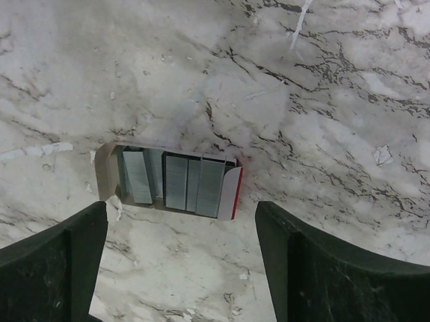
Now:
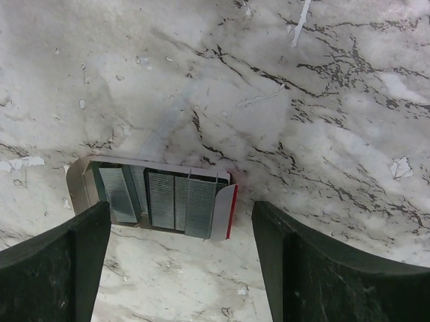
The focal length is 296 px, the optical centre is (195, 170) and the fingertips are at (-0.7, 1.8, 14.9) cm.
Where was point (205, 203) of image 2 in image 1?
[214, 184]
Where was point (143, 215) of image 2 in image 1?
[158, 198]
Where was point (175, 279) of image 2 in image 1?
[182, 263]
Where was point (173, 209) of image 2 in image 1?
[185, 191]
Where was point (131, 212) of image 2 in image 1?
[148, 194]
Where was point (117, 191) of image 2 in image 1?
[137, 173]
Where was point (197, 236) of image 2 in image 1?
[205, 216]
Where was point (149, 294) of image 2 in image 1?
[156, 280]
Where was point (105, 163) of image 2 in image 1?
[129, 147]
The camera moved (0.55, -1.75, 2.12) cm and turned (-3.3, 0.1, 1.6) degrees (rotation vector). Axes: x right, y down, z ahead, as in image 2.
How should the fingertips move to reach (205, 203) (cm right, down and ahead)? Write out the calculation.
Same point in image 1: (214, 184)
Lens distortion: small
With the camera's turn undone = (214, 184) rotated by (3.3, -0.1, -1.6) degrees = (214, 166)
Parallax in y = 166 - 203 = -37 px
Pixels from centre = 166 - 170 = -4 px
Depth = (focal length · move down - pixels from centre · move ahead) / parallax = (296 · (-1.75) - (-4) · 2.12) / (-37) = (-518 - (-8.48)) / (-37) = -509.52 / (-37) = 13.8 cm
Right of the camera = (x - centre x) · depth / focal length = (205 - 195) · 13.8 / 296 = 0.5 cm
Down from the camera = (y - centre y) · depth / focal length = (203 - 170) · 13.8 / 296 = 1.5 cm
Offset = (right, down, depth) - fingertips = (0.5, 1.5, 13.8) - (-0.7, 1.8, 14.9) = (1.2, -0.3, -1.1) cm
Is that point where the fingertips would close? maybe
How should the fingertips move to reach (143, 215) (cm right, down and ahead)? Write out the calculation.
Same point in image 1: (158, 198)
Lens distortion: small
With the camera's turn undone = (158, 198) rotated by (3.3, -0.1, -1.6) degrees = (158, 182)
Parallax in y = 182 - 215 = -33 px
Pixels from centre = 182 - 170 = 12 px
Depth = (focal length · move down - pixels from centre · move ahead) / parallax = (296 · (-1.75) - 12 · 2.12) / (-33) = (-518 - 25.44) / (-33) = -543.44 / (-33) = 16.5 cm
Right of the camera = (x - centre x) · depth / focal length = (143 - 195) · 16.5 / 296 = -2.9 cm
Down from the camera = (y - centre y) · depth / focal length = (215 - 170) · 16.5 / 296 = 2.5 cm
Offset = (right, down, depth) - fingertips = (-2.9, 2.5, 16.5) - (-0.7, 1.8, 14.9) = (-2.2, 0.7, 1.6) cm
Is that point where the fingertips would close? maybe
